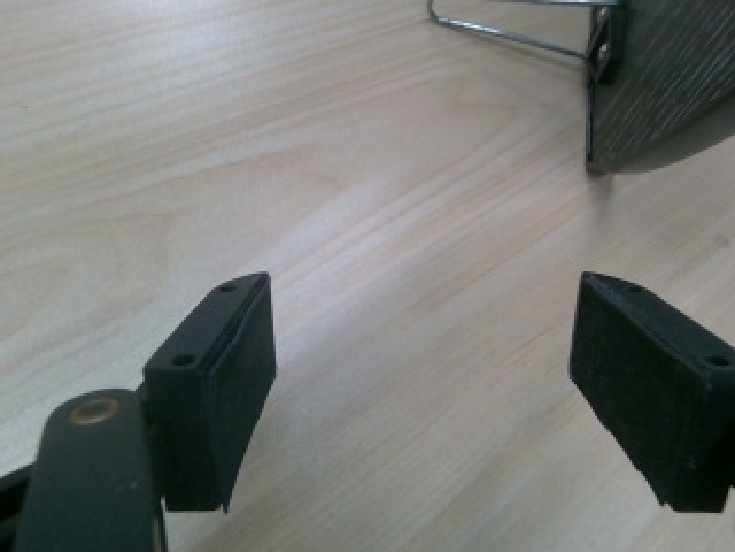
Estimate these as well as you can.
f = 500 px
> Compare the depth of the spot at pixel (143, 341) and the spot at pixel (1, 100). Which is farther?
spot at pixel (1, 100)
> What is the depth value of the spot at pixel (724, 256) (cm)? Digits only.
18.4
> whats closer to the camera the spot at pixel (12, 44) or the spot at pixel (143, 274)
spot at pixel (143, 274)
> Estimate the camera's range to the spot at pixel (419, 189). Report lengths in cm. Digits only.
16.8
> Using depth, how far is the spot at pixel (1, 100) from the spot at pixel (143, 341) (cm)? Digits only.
8.9
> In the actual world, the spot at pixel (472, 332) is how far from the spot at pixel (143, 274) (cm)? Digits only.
9.5
